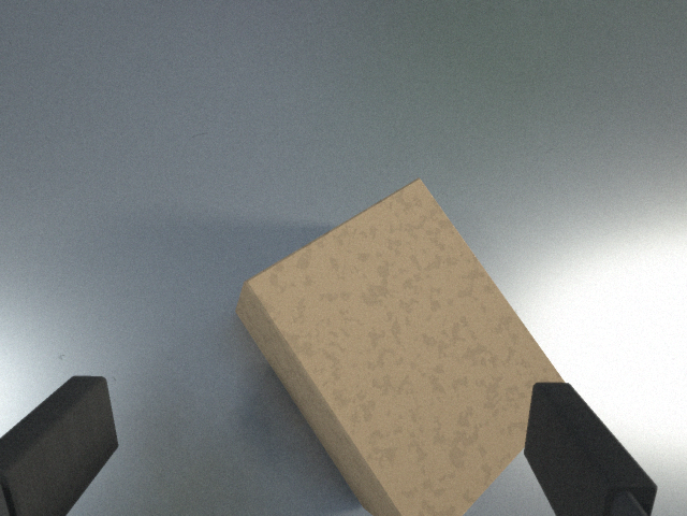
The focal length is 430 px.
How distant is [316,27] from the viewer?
0.813ft

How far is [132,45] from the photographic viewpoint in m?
0.211

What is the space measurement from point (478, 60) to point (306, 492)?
269mm

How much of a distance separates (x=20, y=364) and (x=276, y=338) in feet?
0.338

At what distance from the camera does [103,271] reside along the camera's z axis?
17.9 centimetres

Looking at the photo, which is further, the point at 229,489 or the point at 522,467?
the point at 522,467

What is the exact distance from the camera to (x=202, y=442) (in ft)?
0.561

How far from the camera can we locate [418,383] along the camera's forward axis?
14.2 centimetres

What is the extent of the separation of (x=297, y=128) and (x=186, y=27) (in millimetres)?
78

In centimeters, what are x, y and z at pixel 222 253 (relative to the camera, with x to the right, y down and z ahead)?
(-5.5, -0.2, 19.5)

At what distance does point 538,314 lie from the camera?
235 millimetres

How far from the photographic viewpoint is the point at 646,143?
0.303 meters

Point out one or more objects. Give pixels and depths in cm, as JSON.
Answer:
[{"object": "box", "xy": [399, 356], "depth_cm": 14.3}]

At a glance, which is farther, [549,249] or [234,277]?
[549,249]

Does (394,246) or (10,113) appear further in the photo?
(10,113)

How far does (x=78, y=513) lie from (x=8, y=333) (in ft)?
0.235

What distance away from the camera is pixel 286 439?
0.180 meters

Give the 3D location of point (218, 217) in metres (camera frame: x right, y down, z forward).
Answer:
(-0.059, -0.019, 0.199)
